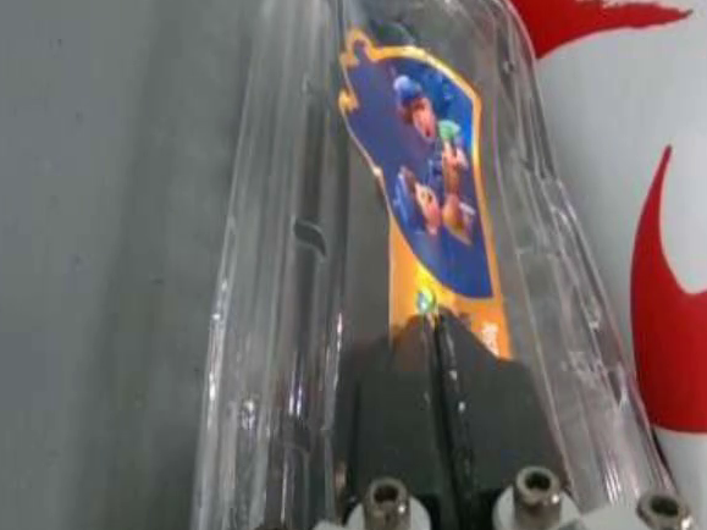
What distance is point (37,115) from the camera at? 11.8 cm.
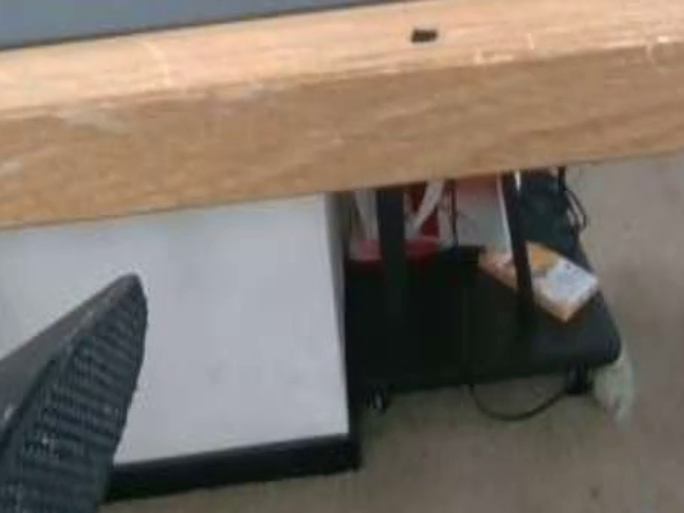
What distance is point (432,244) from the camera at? 133.3 cm.
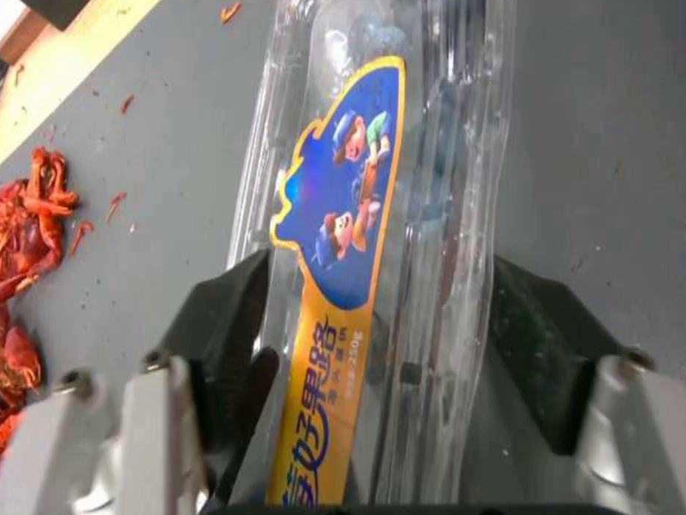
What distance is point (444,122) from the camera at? 13.0 cm.
